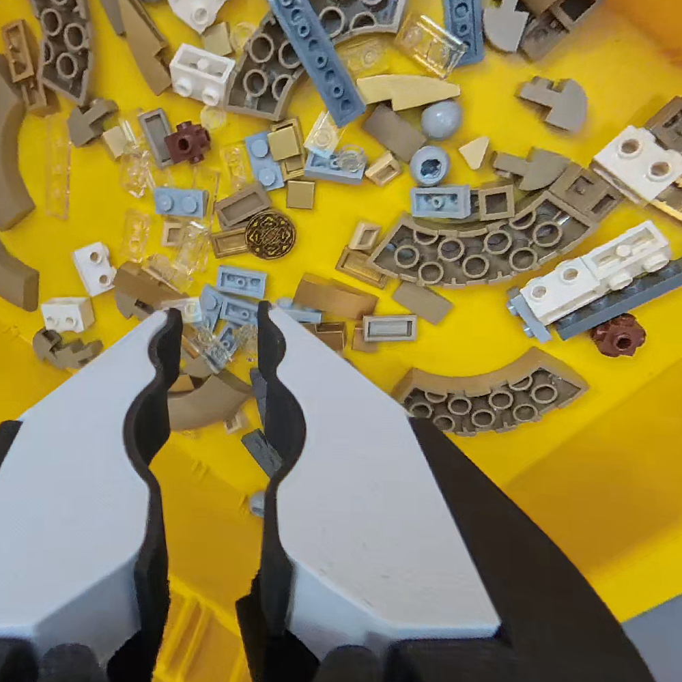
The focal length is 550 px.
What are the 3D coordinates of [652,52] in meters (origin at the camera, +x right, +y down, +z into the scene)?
(0.067, -0.065, 0.146)

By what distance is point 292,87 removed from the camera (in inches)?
5.77

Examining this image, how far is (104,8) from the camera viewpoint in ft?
0.478

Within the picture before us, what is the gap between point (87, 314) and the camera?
18.2 cm

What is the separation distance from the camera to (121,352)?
0.105 meters

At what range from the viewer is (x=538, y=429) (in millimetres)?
189

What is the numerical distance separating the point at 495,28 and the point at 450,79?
14mm

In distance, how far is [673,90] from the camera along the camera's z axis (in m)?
0.149

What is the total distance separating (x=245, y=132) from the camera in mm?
159

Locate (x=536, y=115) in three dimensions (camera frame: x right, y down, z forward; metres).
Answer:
(0.045, -0.055, 0.153)

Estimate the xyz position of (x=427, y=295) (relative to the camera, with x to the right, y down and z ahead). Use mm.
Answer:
(22, -13, 171)

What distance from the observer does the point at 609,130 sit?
153 millimetres

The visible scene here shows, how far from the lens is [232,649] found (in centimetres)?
17.2
